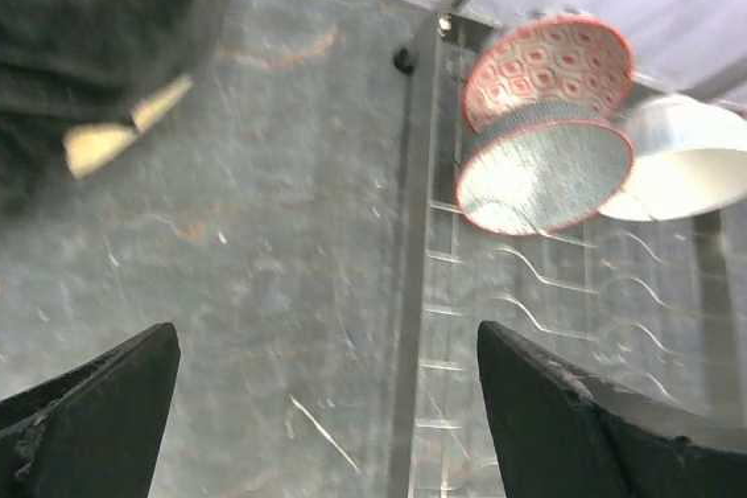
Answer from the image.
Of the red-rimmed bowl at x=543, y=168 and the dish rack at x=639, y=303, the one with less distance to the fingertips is the red-rimmed bowl.
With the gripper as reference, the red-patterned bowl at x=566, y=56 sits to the right.
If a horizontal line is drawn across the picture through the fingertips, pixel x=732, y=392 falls below it.
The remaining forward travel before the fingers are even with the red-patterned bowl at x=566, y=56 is 0.299 m.
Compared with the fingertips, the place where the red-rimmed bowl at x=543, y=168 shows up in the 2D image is higher.
